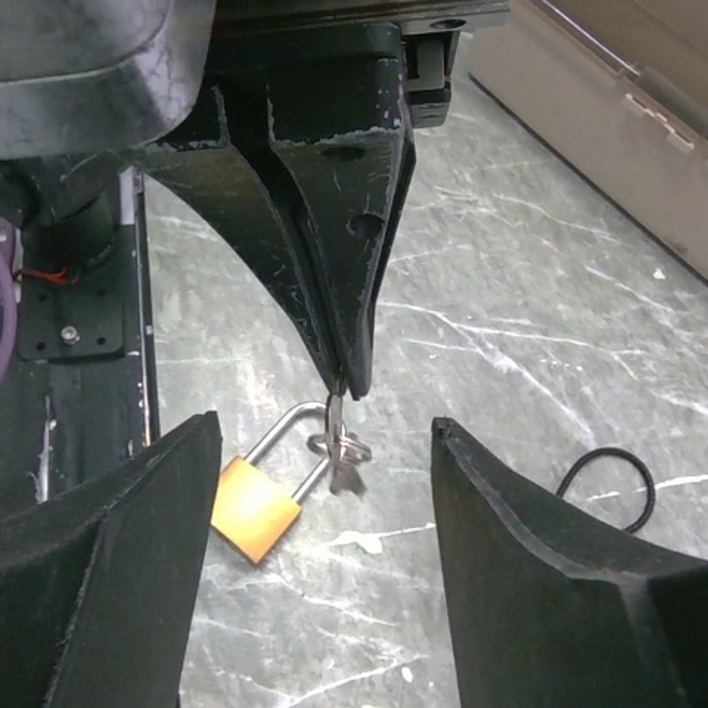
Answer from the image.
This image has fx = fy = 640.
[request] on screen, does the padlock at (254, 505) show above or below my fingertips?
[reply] below
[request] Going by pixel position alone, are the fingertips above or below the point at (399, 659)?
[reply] above
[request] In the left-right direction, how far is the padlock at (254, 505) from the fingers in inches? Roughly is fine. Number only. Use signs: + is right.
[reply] -2
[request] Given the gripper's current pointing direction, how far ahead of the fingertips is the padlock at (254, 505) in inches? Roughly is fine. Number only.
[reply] 4
